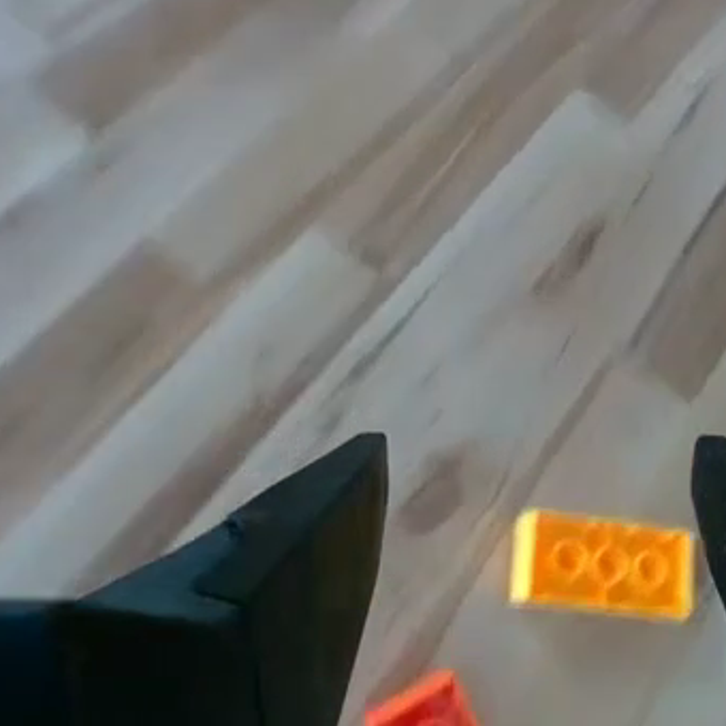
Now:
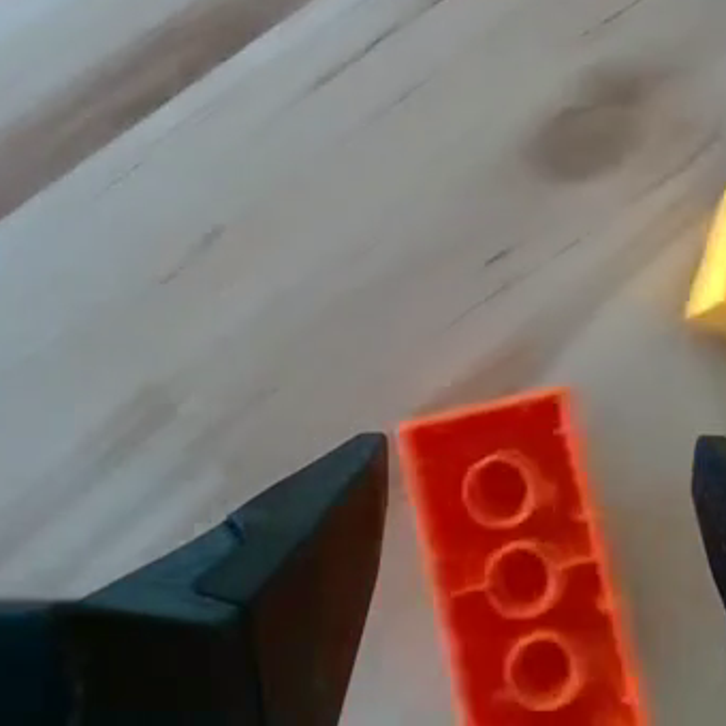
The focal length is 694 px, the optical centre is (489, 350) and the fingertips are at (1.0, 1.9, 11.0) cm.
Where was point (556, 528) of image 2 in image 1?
out of view
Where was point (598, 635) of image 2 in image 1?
out of view
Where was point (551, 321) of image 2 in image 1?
[435, 621]
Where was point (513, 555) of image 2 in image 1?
out of view
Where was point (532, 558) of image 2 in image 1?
out of view
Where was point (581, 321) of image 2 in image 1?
[452, 612]
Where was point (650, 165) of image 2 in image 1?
[472, 506]
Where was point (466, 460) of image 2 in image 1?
out of view
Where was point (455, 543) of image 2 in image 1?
out of view
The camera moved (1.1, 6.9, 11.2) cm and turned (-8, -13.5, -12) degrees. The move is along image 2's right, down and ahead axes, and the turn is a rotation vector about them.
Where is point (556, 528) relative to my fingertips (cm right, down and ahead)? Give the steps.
Same point in image 1: out of view, so can't triangulate
Depth ≈ 12.6 cm
Right of the camera = (x − centre x) × depth / focal length = (556 − 489) × 12.6 / 694 = 1.2 cm
Down from the camera = (y − centre y) × depth / focal length = (528 − 350) × 12.6 / 694 = 3.2 cm
From the fingertips = (right, down, depth) − fingertips = (1.2, 3.2, 12.6) − (1.0, 1.9, 11.0) = (0.2, 1.3, 1.6) cm
Would the fingertips close on that exact spot? no
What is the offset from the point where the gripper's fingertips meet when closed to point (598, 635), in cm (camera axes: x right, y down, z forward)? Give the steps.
Same point in image 1: out of view, so can't triangulate
Depth ≈ 12.3 cm
Right of the camera = (x − centre x) × depth / focal length = (598 − 489) × 12.3 / 694 = 1.9 cm
Down from the camera = (y − centre y) × depth / focal length = (635 − 350) × 12.3 / 694 = 5.1 cm
From the fingertips = (right, down, depth) − fingertips = (1.9, 5.1, 12.3) − (1.0, 1.9, 11.0) = (0.9, 3.2, 1.3) cm
Would the fingertips close on that exact spot? no
